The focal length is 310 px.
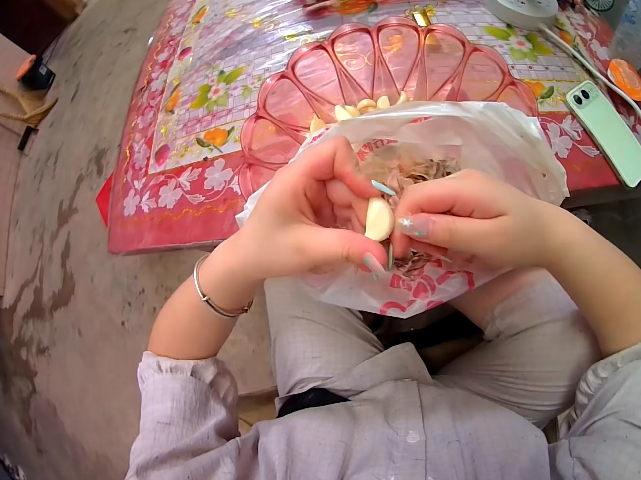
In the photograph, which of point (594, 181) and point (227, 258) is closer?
point (227, 258)

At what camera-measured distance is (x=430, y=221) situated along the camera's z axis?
157 mm

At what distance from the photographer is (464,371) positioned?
38.8 cm

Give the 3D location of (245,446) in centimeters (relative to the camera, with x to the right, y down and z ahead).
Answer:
(-7.2, 19.6, 23.4)

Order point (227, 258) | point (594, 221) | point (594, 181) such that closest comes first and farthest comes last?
point (227, 258), point (594, 181), point (594, 221)

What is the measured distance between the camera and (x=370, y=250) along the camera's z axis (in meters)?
0.156

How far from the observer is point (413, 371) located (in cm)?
40.6

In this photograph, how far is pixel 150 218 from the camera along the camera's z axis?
1.397 ft

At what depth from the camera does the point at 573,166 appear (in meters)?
0.262

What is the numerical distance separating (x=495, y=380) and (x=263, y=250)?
0.343 meters

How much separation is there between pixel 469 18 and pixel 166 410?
618 millimetres

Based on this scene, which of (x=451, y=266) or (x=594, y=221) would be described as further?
(x=594, y=221)

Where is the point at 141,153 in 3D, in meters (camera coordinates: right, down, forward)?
(-0.318, -0.144, 0.456)

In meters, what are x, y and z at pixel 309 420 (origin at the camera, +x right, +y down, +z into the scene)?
(-0.014, 0.191, 0.284)

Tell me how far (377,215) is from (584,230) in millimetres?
152

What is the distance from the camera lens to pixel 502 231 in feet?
0.463

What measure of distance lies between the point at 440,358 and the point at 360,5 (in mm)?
629

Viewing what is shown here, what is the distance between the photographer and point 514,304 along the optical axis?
31.6 centimetres

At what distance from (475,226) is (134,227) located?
1.575 feet

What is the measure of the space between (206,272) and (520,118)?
9.85 inches

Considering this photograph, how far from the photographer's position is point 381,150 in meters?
0.279

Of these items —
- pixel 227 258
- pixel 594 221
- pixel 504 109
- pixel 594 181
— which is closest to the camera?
pixel 504 109
